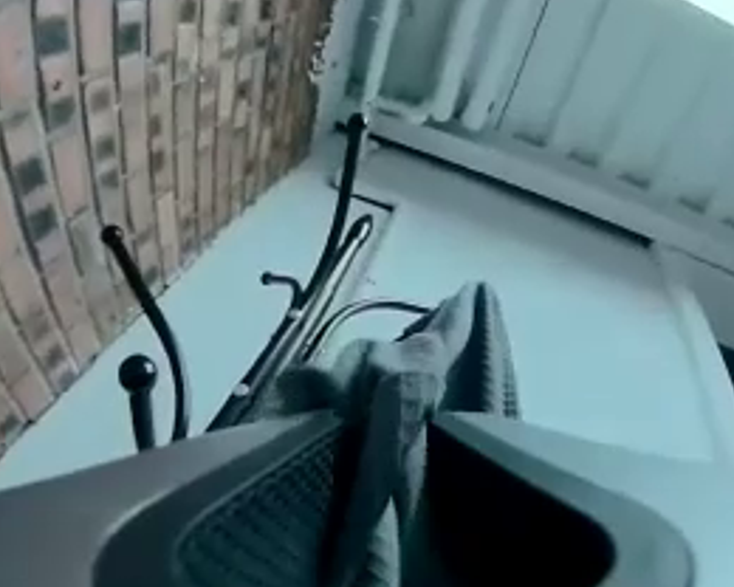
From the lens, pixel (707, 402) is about 92.2 cm away.
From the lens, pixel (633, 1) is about 107.3 cm away.
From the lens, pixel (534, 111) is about 144.1 cm away.
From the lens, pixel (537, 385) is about 90.3 cm away.
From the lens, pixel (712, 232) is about 137.6 cm away.
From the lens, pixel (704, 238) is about 134.1 cm away.
